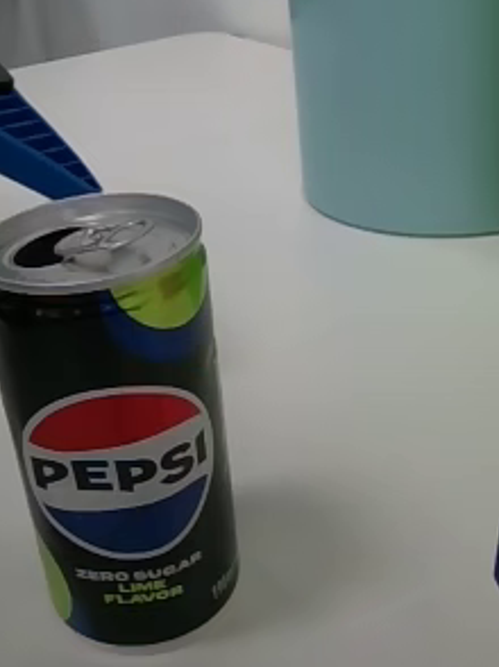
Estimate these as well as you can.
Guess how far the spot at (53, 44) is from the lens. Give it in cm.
about 153.4 cm

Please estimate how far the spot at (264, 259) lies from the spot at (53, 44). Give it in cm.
about 125.7 cm

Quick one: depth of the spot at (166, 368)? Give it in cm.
about 18.9 cm

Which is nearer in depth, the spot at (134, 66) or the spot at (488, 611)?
the spot at (488, 611)

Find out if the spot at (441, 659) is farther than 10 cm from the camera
yep

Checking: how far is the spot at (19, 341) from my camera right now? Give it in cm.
about 18.3 cm

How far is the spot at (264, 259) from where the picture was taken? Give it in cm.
about 42.5 cm

